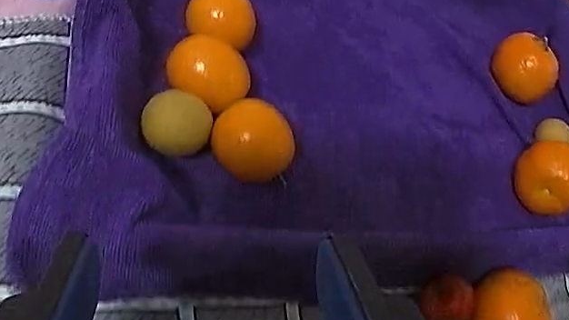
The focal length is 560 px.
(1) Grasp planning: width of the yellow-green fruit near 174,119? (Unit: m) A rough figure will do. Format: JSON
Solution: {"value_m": 0.03}
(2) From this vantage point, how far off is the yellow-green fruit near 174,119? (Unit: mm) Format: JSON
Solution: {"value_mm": 213}
